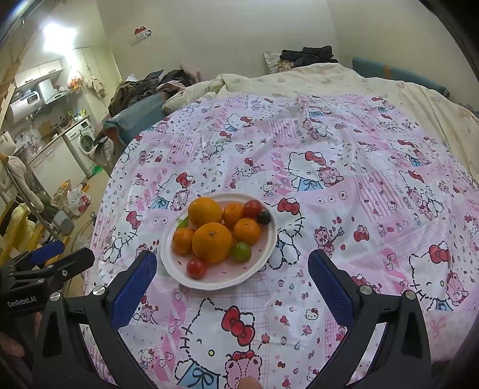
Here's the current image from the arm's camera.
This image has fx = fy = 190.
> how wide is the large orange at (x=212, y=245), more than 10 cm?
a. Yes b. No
b
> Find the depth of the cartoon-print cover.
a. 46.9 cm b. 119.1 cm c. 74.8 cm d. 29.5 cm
d
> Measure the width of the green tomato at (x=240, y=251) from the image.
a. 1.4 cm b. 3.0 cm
b
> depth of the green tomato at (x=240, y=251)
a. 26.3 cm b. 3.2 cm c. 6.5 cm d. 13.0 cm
a
